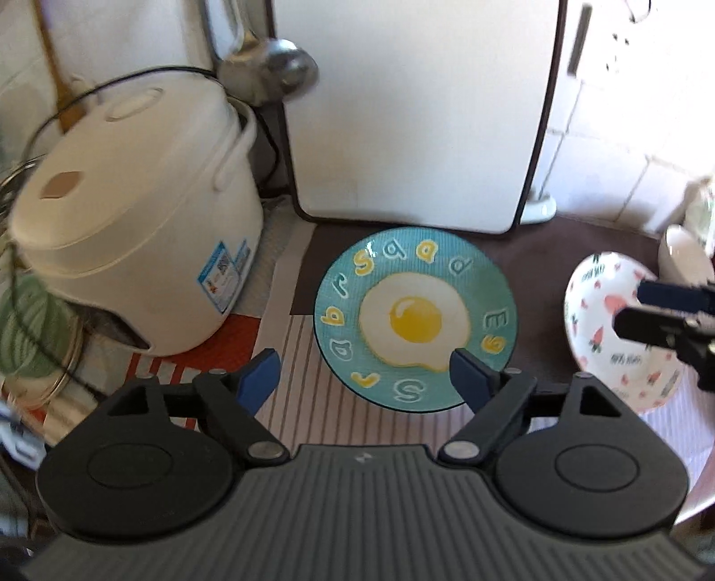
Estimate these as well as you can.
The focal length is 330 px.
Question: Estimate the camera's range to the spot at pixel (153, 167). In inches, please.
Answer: It's roughly 7.4 in from the lens.

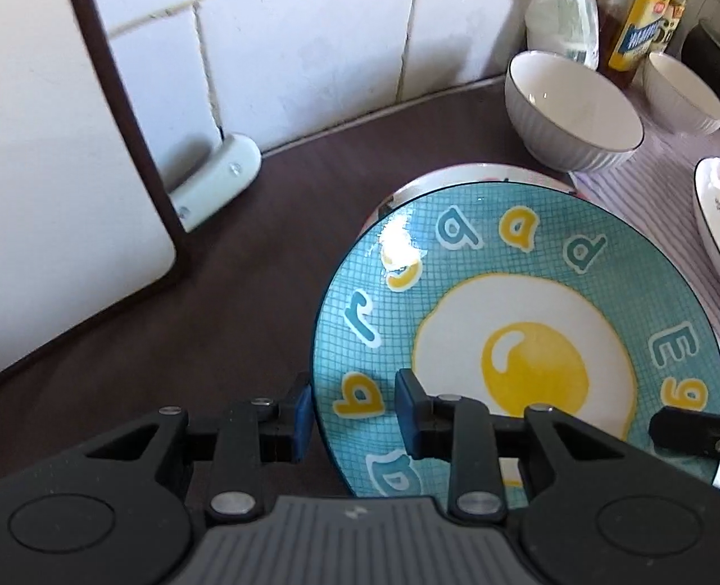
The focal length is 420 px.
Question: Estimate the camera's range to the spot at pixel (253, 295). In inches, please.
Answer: It's roughly 9.1 in from the lens.

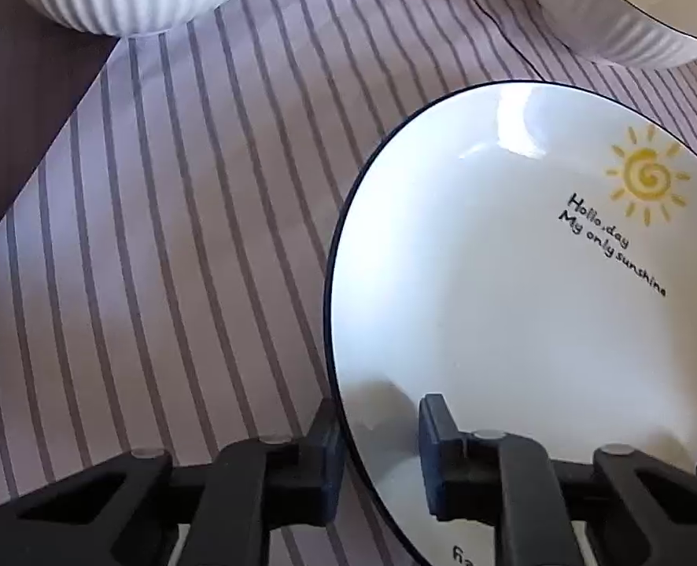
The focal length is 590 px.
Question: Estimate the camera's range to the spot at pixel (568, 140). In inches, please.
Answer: It's roughly 8.7 in from the lens.

